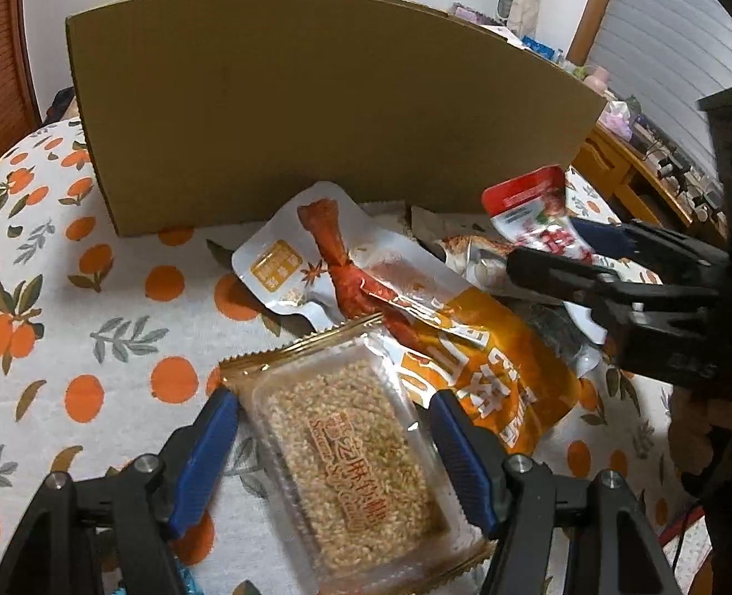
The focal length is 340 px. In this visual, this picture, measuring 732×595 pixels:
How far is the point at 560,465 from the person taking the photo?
13.5 centimetres

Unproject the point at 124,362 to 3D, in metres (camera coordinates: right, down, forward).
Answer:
(-0.100, 0.027, 0.114)

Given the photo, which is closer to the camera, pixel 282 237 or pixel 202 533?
pixel 202 533

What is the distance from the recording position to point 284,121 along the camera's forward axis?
132 mm

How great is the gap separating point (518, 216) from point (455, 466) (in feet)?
0.39

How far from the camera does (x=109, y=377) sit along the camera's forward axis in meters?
0.11

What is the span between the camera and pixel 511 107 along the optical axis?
158 mm

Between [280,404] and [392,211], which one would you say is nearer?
[280,404]

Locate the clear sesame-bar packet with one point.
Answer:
(354, 465)

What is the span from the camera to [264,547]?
0.295 ft

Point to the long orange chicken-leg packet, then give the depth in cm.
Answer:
[393, 293], 14.5 cm

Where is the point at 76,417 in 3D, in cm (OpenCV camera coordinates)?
(-11.5, 4.8, 9.3)

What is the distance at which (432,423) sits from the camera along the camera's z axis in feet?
0.37

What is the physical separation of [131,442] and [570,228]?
22.8 centimetres

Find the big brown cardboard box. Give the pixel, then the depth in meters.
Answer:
[316, 105], 0.130 meters

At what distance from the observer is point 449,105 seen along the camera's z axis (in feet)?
0.49

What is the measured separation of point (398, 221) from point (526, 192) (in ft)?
0.23

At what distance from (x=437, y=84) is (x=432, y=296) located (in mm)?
100

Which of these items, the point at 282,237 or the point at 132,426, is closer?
the point at 132,426

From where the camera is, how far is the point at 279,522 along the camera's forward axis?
97mm
